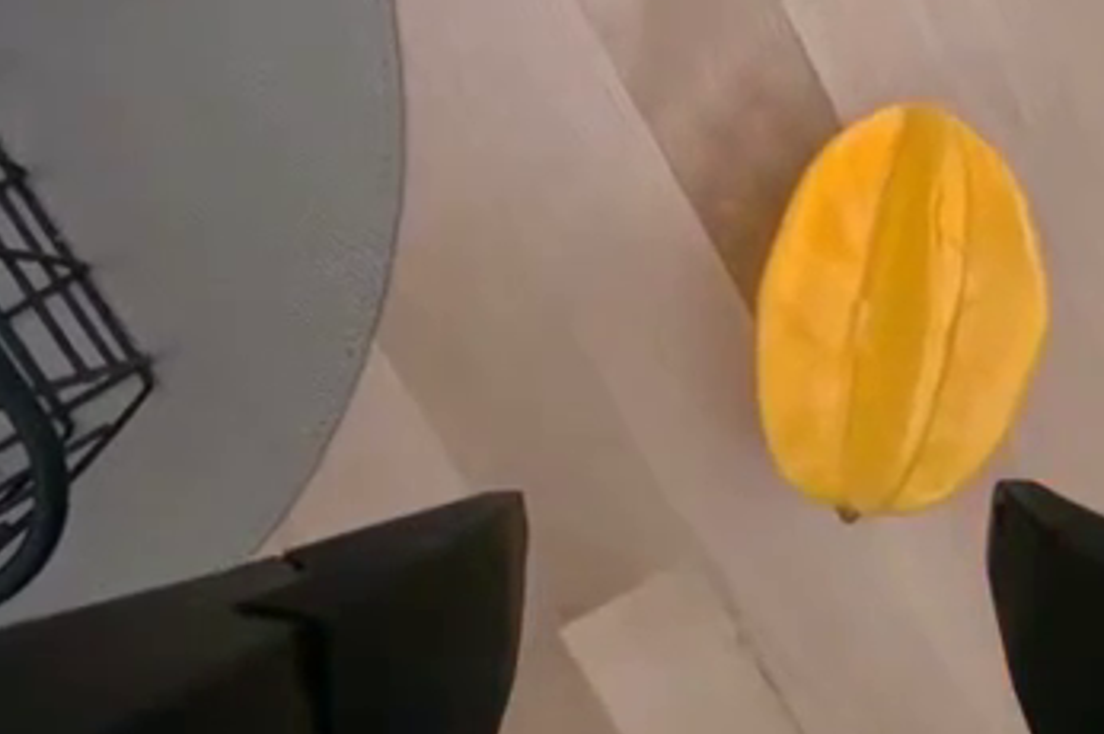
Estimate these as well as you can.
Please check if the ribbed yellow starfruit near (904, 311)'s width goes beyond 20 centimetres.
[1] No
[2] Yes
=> [1]
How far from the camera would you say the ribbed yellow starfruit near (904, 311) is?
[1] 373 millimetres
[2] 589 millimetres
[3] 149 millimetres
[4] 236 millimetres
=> [4]
